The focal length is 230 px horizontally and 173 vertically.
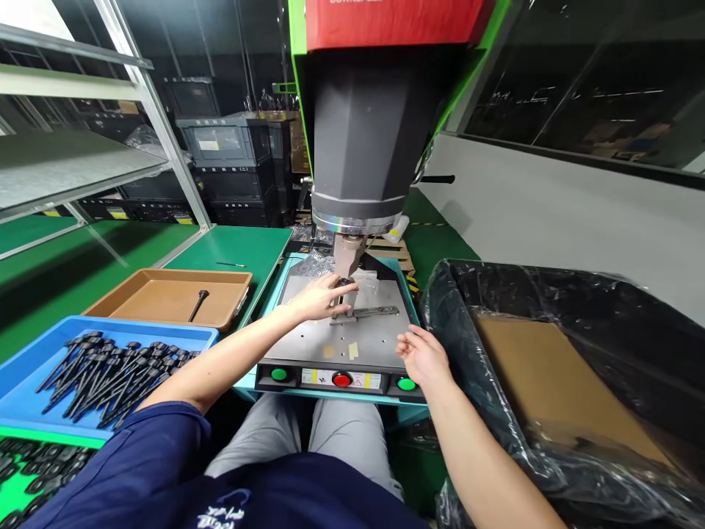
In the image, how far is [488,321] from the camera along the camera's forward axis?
3.059 ft

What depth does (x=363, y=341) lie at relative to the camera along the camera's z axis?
0.585 m

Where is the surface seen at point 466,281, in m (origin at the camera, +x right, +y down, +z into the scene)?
(0.368, 0.077, 0.837)

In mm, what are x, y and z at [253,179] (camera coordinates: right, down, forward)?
(-594, -684, 1307)

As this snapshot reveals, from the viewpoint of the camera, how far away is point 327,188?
302 millimetres

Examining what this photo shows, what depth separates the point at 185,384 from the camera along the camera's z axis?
10.46 inches

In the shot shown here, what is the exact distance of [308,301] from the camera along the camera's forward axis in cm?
41.7

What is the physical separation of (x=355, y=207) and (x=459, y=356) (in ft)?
1.675

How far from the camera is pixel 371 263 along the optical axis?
34.22 inches

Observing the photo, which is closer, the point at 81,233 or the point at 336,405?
the point at 336,405

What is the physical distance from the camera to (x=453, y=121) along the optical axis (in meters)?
3.282

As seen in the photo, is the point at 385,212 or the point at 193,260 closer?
the point at 385,212

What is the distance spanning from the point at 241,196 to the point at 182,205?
0.436 meters

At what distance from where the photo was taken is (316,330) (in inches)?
23.14

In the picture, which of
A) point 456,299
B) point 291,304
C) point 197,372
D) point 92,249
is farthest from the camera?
point 92,249

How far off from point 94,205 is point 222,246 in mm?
1286

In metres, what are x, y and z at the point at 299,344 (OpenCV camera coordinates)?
(-0.131, 0.258, 0.547)

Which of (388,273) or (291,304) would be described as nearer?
(291,304)

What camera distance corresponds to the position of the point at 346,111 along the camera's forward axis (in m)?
0.230

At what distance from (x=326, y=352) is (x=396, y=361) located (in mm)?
161

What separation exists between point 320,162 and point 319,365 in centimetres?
53.5

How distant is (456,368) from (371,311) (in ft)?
0.799

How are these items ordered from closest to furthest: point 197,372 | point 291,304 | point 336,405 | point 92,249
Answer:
point 197,372 → point 291,304 → point 336,405 → point 92,249
